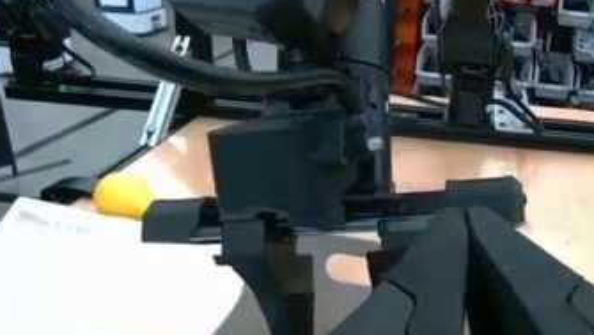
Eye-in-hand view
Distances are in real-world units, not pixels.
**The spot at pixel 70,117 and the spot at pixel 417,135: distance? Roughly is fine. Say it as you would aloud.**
two hundred seventy-eight centimetres

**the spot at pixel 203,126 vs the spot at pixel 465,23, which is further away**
the spot at pixel 203,126

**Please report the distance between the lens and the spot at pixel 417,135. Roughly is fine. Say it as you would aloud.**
seventy-two centimetres

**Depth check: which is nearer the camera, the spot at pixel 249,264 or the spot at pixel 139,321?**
the spot at pixel 249,264

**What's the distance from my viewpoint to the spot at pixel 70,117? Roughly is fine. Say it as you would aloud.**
three hundred seventeen centimetres

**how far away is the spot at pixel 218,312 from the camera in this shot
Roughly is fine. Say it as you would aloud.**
forty centimetres

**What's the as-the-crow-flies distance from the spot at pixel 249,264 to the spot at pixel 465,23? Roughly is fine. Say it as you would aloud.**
forty-six centimetres

